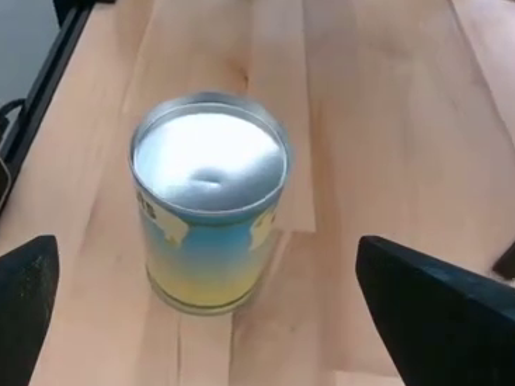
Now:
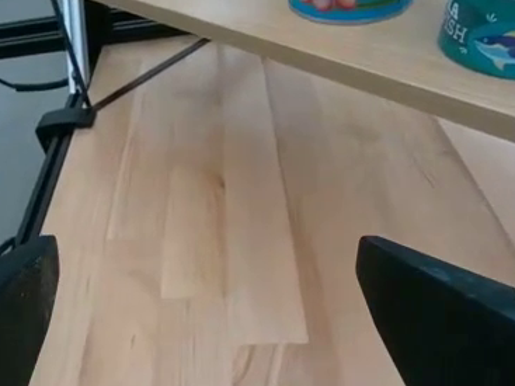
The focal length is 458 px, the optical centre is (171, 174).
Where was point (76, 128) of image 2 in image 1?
[97, 2]
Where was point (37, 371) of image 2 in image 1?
[41, 224]
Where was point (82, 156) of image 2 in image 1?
[101, 31]
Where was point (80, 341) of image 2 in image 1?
[87, 203]
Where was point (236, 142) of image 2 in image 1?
[264, 40]
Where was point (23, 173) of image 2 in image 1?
[16, 66]
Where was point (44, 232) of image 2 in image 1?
[56, 98]
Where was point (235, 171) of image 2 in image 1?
[259, 68]
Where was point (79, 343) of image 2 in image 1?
[85, 204]
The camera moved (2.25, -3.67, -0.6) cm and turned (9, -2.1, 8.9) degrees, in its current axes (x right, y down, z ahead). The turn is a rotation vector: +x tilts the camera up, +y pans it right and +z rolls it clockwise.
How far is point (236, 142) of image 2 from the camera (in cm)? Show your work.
In image 1: (264, 40)
Lens distortion: small
Without the rotation = (264, 40) rotated by (-9, 2.1, -8.9) degrees = (262, 101)
Parallax in y = 101 - 142 = -41 px
Pixels from centre = 101 - 174 = -73 px
Depth = (focal length * move down - pixels from centre * move ahead) / parallax = (458 * (-3.67) - (-73) * (-0.6)) / (-41) = (-1680.86 - 43.8) / (-41) = -1724.66 / (-41) = 42.1 cm
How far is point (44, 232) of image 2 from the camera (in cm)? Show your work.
In image 1: (56, 98)
Lens distortion: small
Without the rotation = (56, 98) rotated by (-9, 2.1, -8.9) degrees = (70, 188)
Parallax in y = 188 - 232 = -44 px
Pixels from centre = 188 - 174 = 14 px
Depth = (focal length * move down - pixels from centre * move ahead) / parallax = (458 * (-3.67) - 14 * (-0.6)) / (-44) = (-1680.86 - (-8.4)) / (-44) = -1672.46 / (-44) = 38.0 cm
